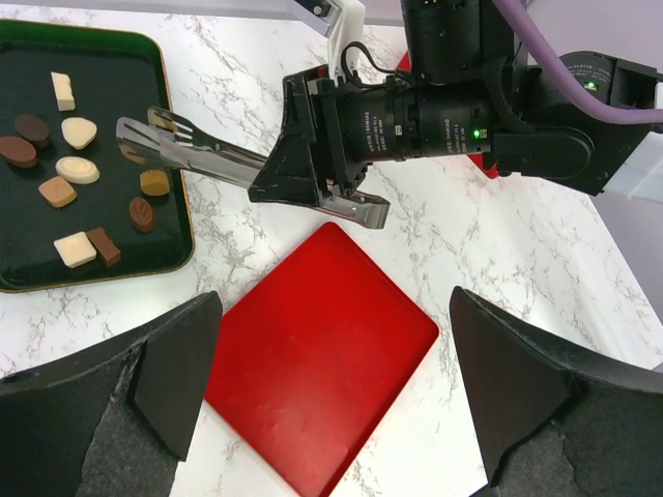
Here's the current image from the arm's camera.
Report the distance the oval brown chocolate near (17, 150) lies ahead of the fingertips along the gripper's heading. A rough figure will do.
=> Counting only the direction the gripper points, the oval brown chocolate near (17, 150) is ahead of the jaw tips by 245 mm.
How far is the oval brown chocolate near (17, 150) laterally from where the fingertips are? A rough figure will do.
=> Measured left/right from the fingertips, the oval brown chocolate near (17, 150) sits 312 mm to the left.
